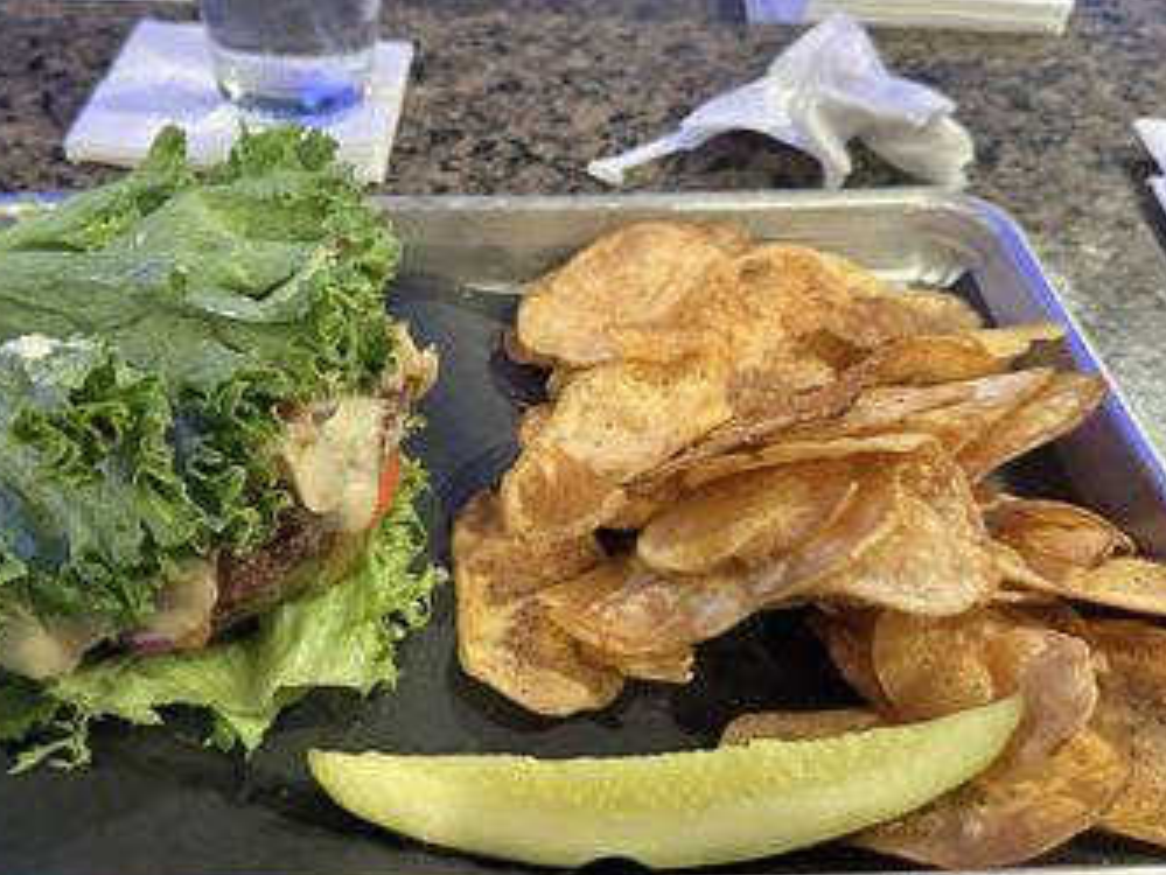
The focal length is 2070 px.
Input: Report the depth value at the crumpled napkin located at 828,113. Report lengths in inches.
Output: 26.2
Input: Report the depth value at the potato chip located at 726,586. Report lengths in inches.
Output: 18.4
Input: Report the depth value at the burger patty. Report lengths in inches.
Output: 18.5
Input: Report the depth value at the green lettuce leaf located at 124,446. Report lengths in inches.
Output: 17.3
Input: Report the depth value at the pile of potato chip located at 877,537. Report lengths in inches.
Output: 17.9
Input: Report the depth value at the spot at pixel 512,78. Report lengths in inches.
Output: 28.7
